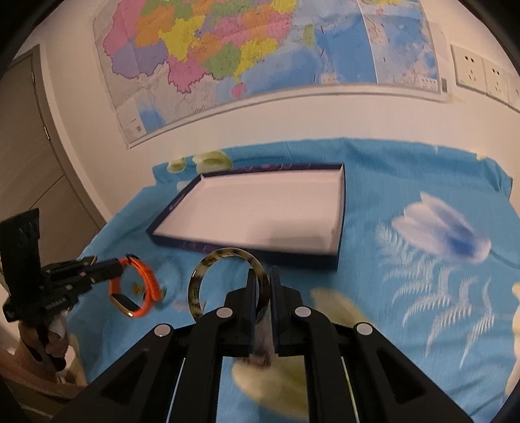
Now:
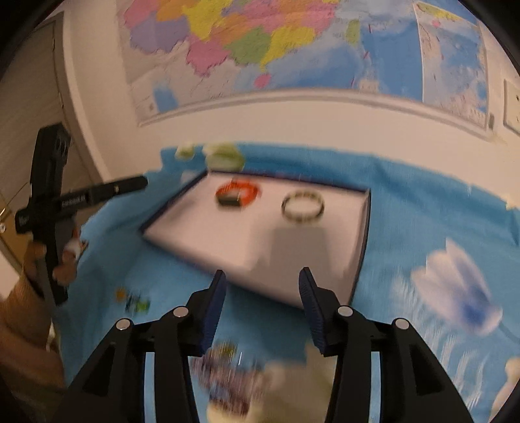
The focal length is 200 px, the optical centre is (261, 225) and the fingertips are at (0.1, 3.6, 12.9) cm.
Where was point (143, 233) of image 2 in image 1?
[151, 234]
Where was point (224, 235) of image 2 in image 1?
[225, 222]
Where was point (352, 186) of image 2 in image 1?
[328, 165]
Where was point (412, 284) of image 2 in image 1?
[394, 230]
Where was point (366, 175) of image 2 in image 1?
[340, 154]
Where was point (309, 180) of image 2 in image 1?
[290, 167]
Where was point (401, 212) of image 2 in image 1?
[375, 178]
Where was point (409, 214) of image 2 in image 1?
[383, 178]
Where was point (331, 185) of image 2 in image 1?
[309, 168]
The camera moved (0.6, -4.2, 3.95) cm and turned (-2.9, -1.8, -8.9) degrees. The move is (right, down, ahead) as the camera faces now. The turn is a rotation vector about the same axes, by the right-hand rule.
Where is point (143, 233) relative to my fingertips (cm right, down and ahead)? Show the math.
Match in image 1: (151, 234)
Lens distortion: too large to triangulate
Depth by eye: about 26.5 cm
Right of the camera: about -17.8 cm
Down from the camera: about 1.3 cm
Offset = (right, down, depth) - fingertips = (-17.8, 1.3, 26.5) - (0.1, 3.6, 12.9) = (-17.9, -2.3, 13.6) cm
Would closing now pinch that exact spot? no
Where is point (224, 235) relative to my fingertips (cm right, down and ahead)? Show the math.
Match in image 1: (225, 222)
Lens distortion: small
Corrected for the turn = (225, 222) rotated by (2.9, 1.8, 8.9) degrees = (233, 207)
Parallax in y = 207 - 235 = -28 px
Pixels from centre = 207 - 225 = -18 px
Depth = (focal length * move down - pixels from centre * move ahead) / parallax = (200 * (-4.2) - (-18) * 3.95) / (-28) = (-840 - (-71.1)) / (-28) = -768.9 / (-28) = 27.5 cm
Right of the camera = (x - centre x) * depth / focal length = (224 - 261) * 27.5 / 200 = -5.1 cm
Down from the camera = (y - centre y) * depth / focal length = (235 - 225) * 27.5 / 200 = 1.4 cm
Offset = (right, down, depth) - fingertips = (-5.1, 1.4, 27.5) - (0.1, 3.6, 12.9) = (-5.2, -2.2, 14.6) cm
Would closing now pinch that exact spot? no
